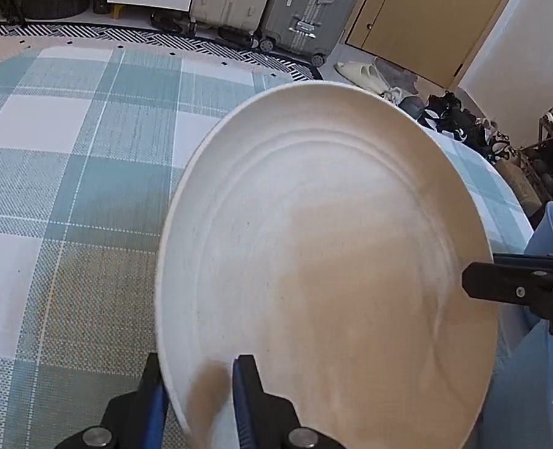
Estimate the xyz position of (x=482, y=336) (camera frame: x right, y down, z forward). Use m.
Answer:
(0.126, 0.061, 0.193)

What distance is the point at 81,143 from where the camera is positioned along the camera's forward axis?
0.278m

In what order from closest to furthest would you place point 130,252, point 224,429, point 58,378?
point 224,429
point 58,378
point 130,252

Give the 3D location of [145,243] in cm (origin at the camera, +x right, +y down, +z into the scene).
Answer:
(-8.8, 1.2, 24.4)

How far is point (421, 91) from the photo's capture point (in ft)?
7.984

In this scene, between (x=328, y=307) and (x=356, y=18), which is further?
(x=356, y=18)

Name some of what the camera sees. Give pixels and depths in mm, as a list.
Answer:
- plate [324,283]: 185 mm

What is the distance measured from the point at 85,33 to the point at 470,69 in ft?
9.052

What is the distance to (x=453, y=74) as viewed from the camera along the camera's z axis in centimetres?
263.7

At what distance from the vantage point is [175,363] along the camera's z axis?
0.112 m

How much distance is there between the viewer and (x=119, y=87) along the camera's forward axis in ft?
1.135

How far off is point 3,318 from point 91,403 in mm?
75

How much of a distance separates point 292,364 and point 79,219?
0.176m

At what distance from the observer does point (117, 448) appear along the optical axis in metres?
0.066

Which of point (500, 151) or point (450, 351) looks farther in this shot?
point (500, 151)

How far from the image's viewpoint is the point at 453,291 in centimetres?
20.9

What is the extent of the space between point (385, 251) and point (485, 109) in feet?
9.663

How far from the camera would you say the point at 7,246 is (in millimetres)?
200
